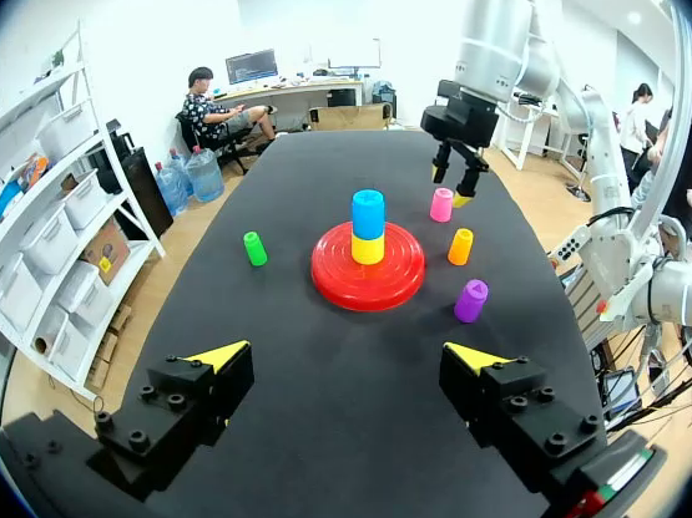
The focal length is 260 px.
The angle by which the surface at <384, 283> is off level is 4°.
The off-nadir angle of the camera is 44°.
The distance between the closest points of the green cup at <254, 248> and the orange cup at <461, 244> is 29.3 centimetres.
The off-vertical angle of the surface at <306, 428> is 90°.
